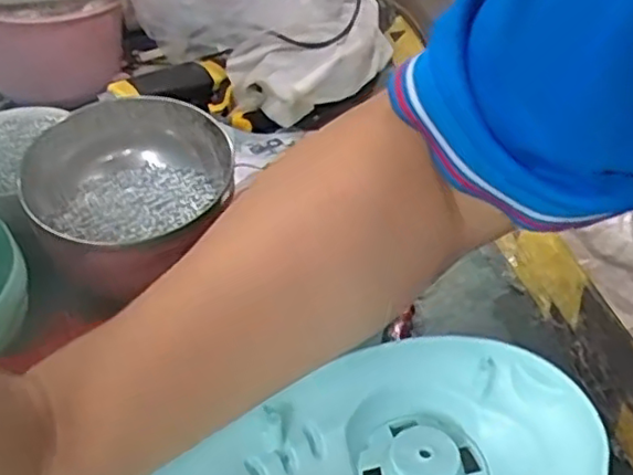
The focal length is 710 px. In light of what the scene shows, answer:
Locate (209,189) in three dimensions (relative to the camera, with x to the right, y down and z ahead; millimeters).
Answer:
(-67, -30, 440)

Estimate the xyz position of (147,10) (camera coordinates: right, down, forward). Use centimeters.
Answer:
(-13.9, -18.7, 57.7)

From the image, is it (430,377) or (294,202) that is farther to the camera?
(430,377)

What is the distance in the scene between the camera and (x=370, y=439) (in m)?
0.307

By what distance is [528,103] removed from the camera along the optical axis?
0.825 feet

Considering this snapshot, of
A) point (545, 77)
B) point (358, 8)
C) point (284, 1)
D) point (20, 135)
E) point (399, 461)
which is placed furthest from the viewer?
point (358, 8)

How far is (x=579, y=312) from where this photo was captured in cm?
43.6

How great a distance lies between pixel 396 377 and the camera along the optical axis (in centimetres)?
31.0

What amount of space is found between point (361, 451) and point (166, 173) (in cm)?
22.6

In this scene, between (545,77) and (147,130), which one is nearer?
(545,77)

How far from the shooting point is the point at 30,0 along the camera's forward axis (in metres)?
0.550

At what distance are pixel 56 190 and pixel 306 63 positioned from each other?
0.261 meters

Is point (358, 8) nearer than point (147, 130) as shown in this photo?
No

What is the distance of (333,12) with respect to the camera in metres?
0.642

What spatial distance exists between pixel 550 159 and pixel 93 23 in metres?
0.426

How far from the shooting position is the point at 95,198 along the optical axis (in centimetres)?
42.3

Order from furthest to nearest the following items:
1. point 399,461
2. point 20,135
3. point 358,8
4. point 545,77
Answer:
point 358,8 > point 20,135 > point 399,461 > point 545,77

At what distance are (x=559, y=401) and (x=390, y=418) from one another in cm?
7.1

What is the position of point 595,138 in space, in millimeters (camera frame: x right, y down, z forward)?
(97, -34, 249)

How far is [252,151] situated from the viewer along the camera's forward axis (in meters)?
0.557

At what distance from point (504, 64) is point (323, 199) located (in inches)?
3.17

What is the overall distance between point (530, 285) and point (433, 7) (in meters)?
0.711

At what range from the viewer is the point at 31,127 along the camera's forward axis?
1.590 feet
